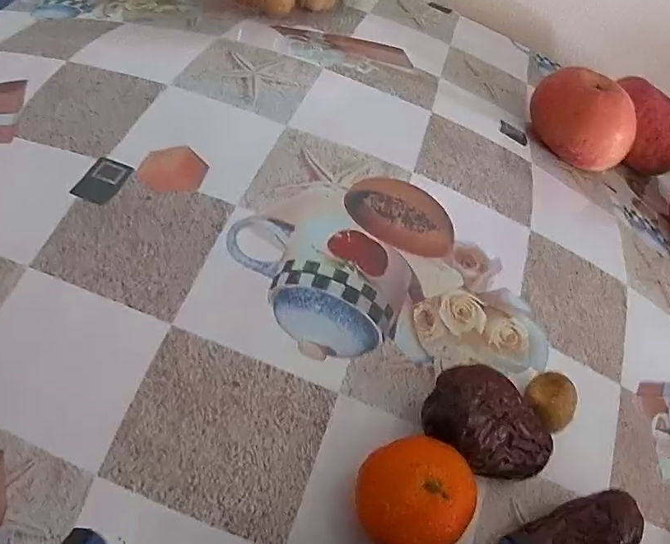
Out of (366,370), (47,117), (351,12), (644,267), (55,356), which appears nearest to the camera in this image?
(55,356)

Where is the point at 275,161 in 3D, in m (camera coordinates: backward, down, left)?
(-0.232, -0.052, 0.027)

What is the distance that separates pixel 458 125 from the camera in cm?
28.7

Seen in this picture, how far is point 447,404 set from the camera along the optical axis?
0.158m

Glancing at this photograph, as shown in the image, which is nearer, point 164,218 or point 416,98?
point 164,218

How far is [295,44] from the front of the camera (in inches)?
11.73

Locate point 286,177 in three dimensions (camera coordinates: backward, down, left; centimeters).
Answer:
(-22.8, -4.4, 2.2)

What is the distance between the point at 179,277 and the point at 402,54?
237 millimetres

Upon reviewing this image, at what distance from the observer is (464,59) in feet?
1.168

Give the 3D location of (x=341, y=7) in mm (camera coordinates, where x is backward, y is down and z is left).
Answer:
(-355, -207, -8)

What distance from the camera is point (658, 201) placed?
339mm

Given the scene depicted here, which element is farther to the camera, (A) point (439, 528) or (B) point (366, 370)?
(B) point (366, 370)

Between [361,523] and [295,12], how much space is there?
12.86 inches

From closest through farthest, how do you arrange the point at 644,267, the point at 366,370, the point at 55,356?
the point at 55,356 → the point at 366,370 → the point at 644,267

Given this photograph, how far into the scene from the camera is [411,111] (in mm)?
282

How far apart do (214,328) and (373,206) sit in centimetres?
9.4

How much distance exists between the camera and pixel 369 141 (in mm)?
256

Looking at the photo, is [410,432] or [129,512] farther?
[410,432]

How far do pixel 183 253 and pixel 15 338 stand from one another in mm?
74

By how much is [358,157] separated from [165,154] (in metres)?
0.092

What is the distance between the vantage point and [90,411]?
0.495ft

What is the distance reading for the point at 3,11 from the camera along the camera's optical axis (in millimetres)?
276

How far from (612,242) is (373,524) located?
0.736 ft
